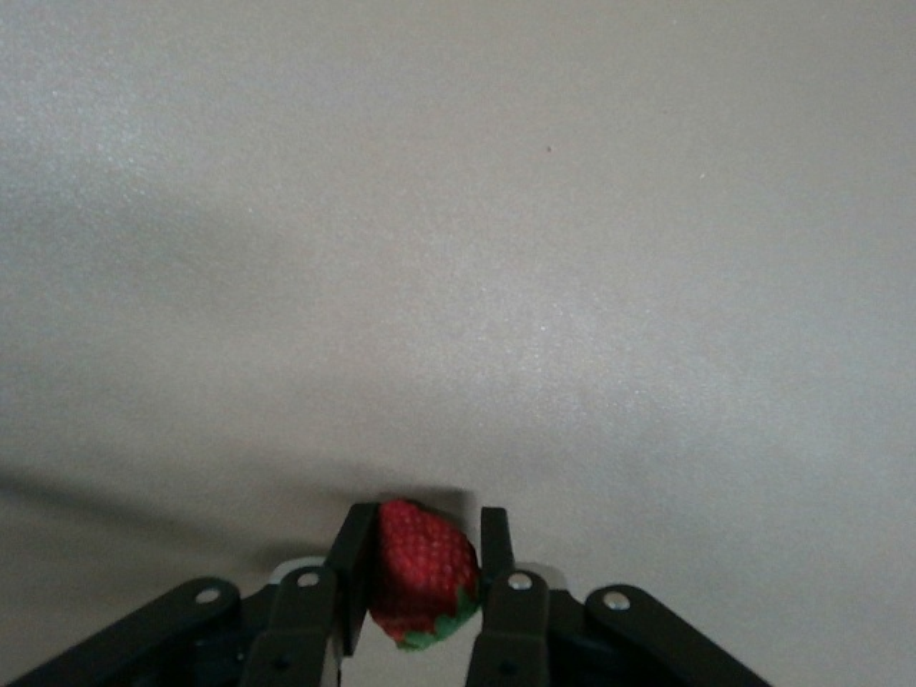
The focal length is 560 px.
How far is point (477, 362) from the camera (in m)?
0.158
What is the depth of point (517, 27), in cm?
15.2
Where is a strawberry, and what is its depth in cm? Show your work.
Pixel: (421, 573)
Edges: (421, 648), (431, 510)
Apparent size = √((431 - 421)² + (648 - 510)²) = 138 px
Actual size ≈ 3.4 cm
Depth = focal length × actual size / apparent size = 560 × 3.4 / 138 = 13.8 cm
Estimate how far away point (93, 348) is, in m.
0.133
